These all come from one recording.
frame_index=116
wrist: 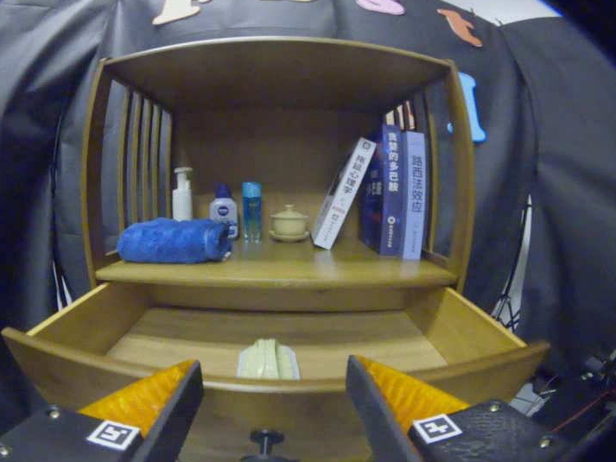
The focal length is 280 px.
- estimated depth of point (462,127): 35.3 cm
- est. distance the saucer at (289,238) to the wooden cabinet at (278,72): 38.0 cm
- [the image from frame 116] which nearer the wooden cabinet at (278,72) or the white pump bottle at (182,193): The wooden cabinet
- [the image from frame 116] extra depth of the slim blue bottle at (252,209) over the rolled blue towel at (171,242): 21.6 cm
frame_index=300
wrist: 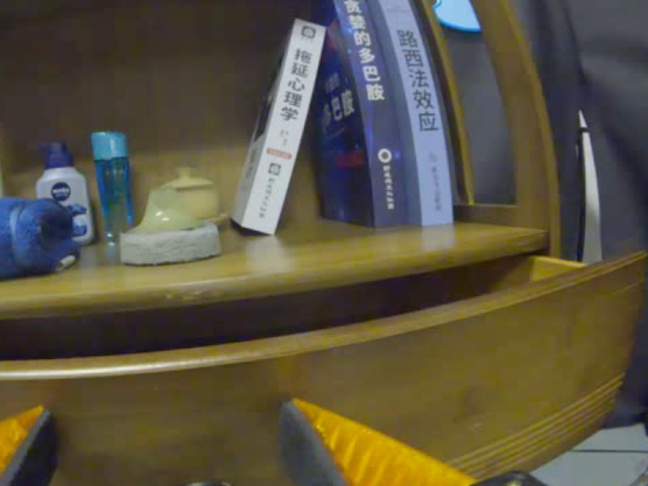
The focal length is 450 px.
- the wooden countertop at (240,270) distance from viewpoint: 25.1 cm
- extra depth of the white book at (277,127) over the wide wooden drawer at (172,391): 27.6 cm
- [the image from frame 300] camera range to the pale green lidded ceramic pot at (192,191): 44.9 cm
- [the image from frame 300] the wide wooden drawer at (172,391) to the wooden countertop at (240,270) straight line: 11.9 cm
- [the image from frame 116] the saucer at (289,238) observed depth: 58.6 cm
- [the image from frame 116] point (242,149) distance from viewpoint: 65.2 cm
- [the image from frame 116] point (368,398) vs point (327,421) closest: Point (368,398)
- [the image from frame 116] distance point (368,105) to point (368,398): 66.4 cm
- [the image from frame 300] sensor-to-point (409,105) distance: 37.9 cm
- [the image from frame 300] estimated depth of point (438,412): 18.0 cm
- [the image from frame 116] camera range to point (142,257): 37.4 cm
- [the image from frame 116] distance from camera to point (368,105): 59.8 cm
